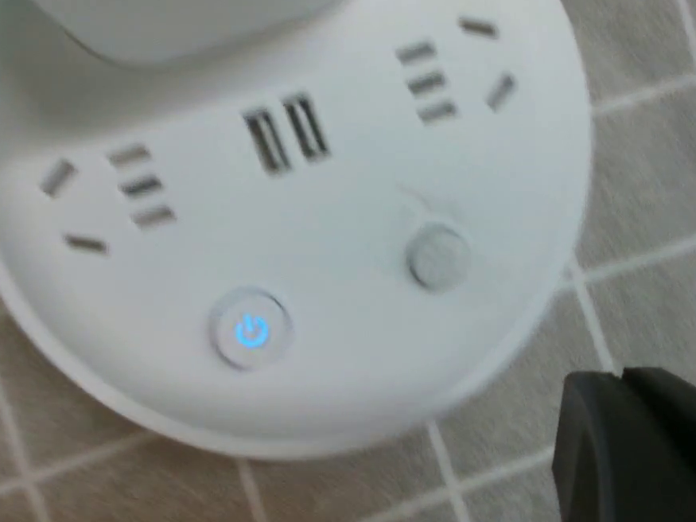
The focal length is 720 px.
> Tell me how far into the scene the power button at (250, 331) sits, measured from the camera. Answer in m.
0.154 m from the camera.
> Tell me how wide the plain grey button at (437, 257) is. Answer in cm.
Just about 1.4 cm.
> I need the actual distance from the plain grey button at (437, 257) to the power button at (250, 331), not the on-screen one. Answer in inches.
That's roughly 1.7 in.
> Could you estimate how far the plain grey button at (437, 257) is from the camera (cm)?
The camera is 15.8 cm from the plain grey button at (437, 257).
